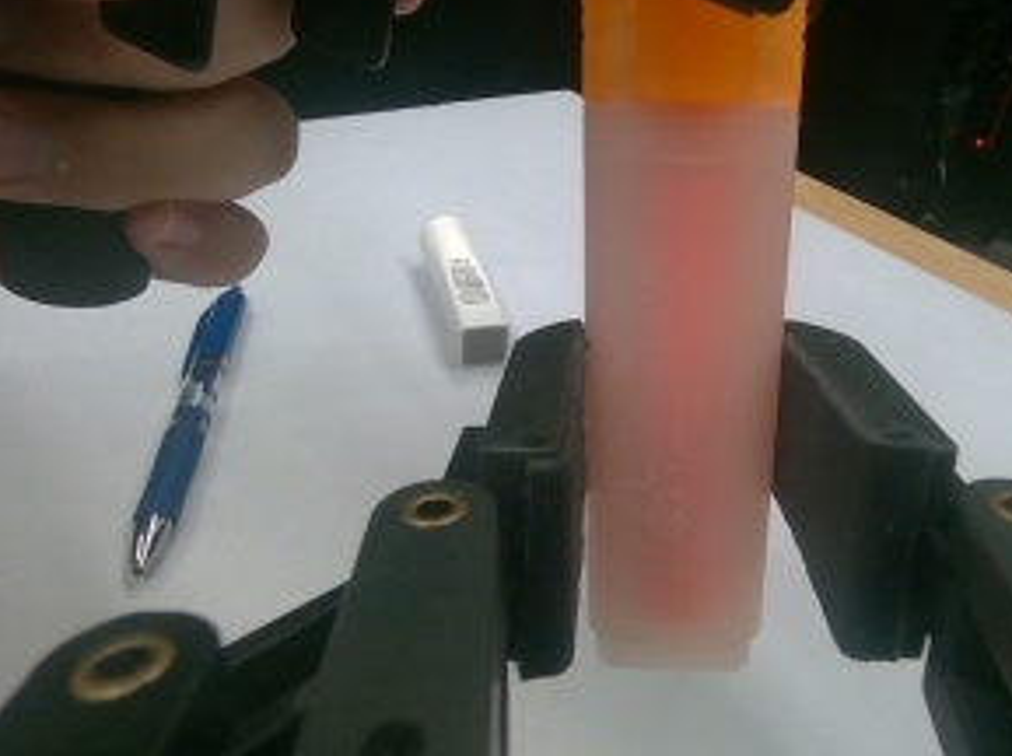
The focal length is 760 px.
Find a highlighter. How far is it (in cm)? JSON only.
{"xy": [695, 64], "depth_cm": 7.9}
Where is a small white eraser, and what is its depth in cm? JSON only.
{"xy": [470, 313], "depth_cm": 30.2}
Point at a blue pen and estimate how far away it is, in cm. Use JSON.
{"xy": [159, 512], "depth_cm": 21.6}
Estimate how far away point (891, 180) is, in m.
1.526
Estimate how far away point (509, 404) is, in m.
0.076
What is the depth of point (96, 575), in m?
0.207
